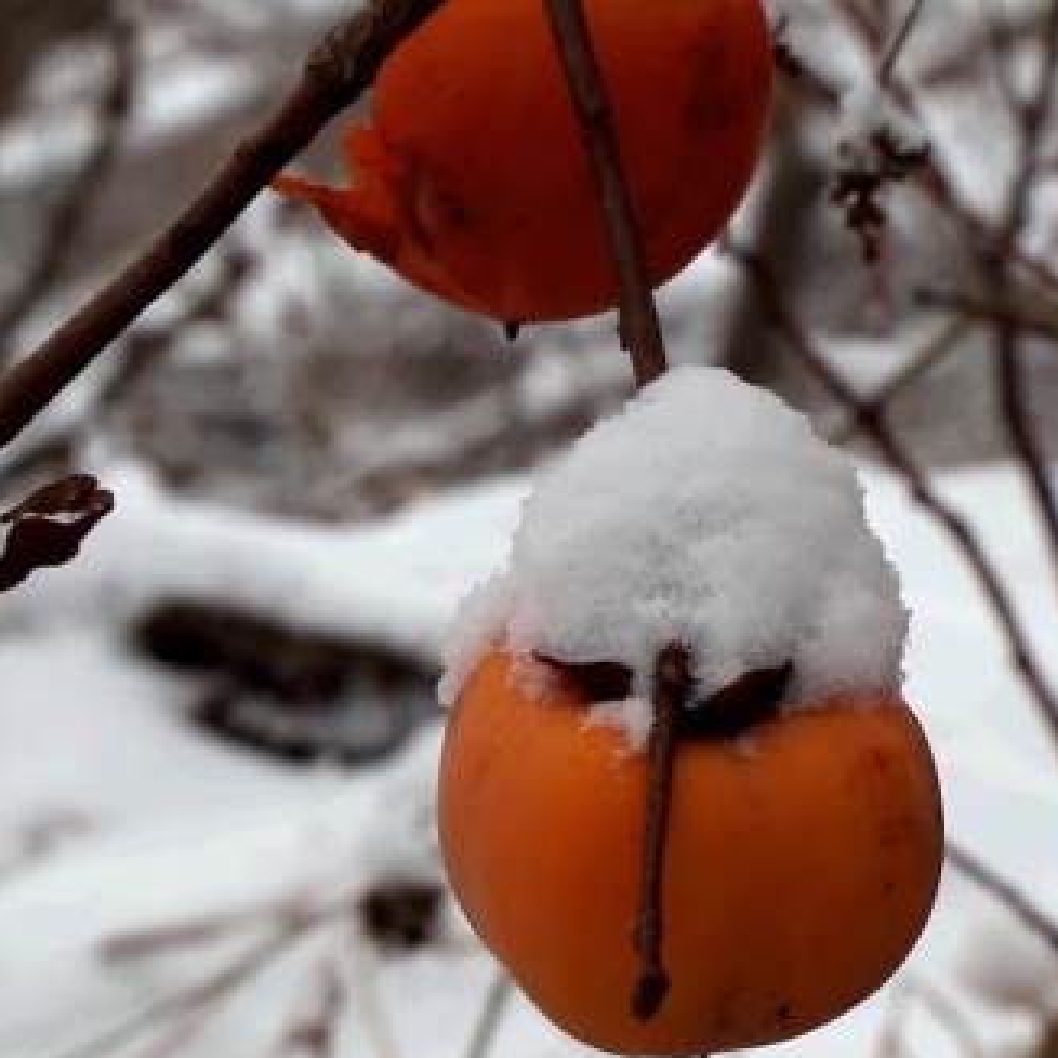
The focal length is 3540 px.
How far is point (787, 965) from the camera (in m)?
0.47
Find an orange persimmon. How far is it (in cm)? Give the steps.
Position in the image: (731, 868)
Endpoints: (439, 829), (933, 894)
Size in pixels = √((933 - 439)² + (894 - 829)²) = 498 px
Real size ≈ 6.7 cm
Depth = focal length × real size / size in pixels = 3540 × 6.7 / 498 = 47.6 cm
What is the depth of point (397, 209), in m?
0.54
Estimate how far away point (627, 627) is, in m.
0.48
